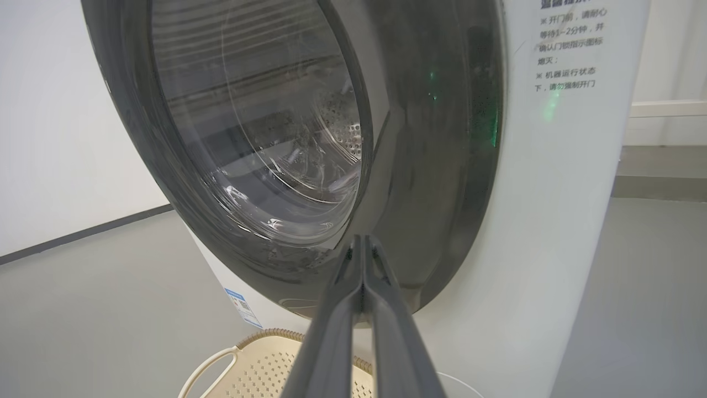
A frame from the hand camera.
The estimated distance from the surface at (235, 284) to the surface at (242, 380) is 6.0 inches.
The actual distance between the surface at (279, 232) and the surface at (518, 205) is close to 11.1 inches.
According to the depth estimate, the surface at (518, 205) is 6.8 inches from the camera.
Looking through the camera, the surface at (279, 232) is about 14.2 inches away.
